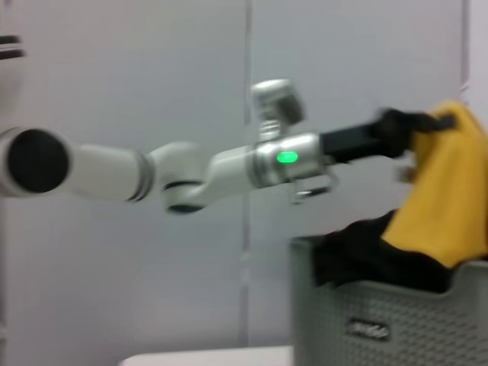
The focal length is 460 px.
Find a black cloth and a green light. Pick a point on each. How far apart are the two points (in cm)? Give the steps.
Black cloth: at (351, 255), depth: about 59.1 cm
Green light: at (285, 156), depth: about 54.3 cm
Difference across the image: about 15.1 cm
Depth difference = 59.1 - 54.3 = 4.8 cm
Distance = sqrt(difference across the image^2 + depth difference^2) = sqrt(15.1^2 + 4.8^2) = 15.8 cm
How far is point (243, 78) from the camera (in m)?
0.837
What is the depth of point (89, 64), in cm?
80.4
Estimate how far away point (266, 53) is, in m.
0.840
